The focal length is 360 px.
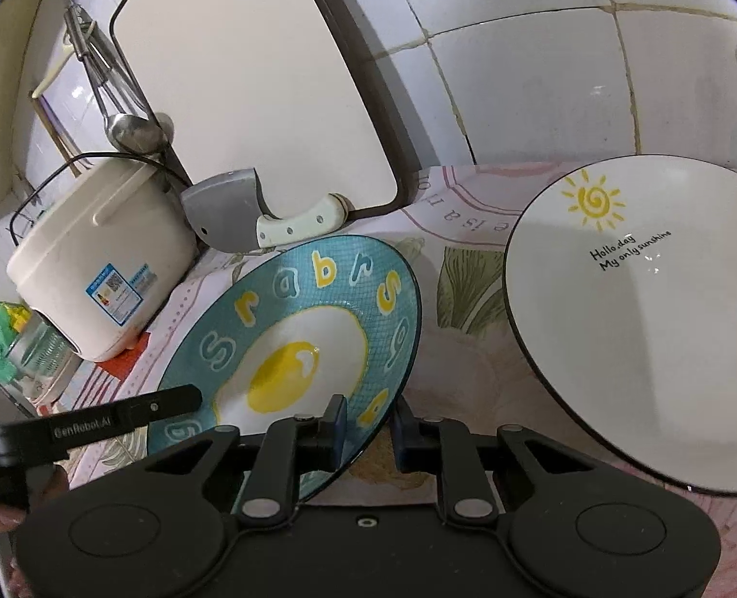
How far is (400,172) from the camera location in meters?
0.280

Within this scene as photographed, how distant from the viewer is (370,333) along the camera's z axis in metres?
0.187

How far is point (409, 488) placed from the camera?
136mm

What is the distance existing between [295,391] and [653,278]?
0.649 feet

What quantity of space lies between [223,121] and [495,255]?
0.291 metres

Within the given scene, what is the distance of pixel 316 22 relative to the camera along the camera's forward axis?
0.210m

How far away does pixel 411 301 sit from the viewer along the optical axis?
175mm

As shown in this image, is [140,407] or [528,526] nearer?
[528,526]

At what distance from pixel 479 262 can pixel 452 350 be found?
6.4 cm

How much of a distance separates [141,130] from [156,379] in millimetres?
286

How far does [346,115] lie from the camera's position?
258mm

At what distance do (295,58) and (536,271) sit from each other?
24.3 centimetres

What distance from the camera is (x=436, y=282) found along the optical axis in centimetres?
21.8

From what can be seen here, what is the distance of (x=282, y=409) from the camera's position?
178 mm

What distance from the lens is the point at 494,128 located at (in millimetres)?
266

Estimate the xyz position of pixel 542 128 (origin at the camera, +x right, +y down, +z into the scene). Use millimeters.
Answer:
(142, -143, 246)

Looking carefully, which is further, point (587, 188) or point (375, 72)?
point (375, 72)

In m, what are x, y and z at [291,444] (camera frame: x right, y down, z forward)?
(-0.018, 0.034, 0.079)

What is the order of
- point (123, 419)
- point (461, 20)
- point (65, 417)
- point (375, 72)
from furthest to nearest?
point (375, 72)
point (461, 20)
point (123, 419)
point (65, 417)

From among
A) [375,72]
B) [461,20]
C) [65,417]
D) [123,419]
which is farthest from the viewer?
[375,72]

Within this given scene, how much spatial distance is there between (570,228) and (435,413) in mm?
118

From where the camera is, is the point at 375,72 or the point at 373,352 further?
the point at 375,72

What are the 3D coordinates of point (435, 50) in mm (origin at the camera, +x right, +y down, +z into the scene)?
(53, -200, 234)
